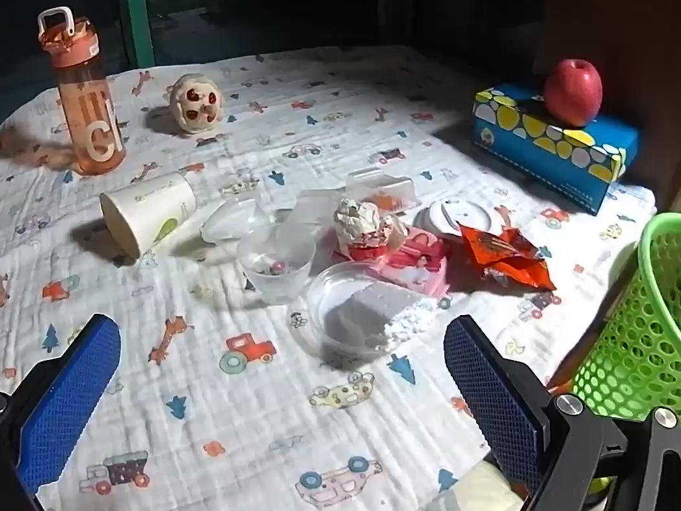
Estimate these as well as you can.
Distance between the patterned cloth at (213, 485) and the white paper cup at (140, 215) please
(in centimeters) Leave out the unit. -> 24.8
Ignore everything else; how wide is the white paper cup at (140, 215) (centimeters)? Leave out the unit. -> 6.2
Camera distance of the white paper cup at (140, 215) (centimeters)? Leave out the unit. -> 36.6
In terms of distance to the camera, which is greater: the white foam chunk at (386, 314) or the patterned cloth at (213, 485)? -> white foam chunk
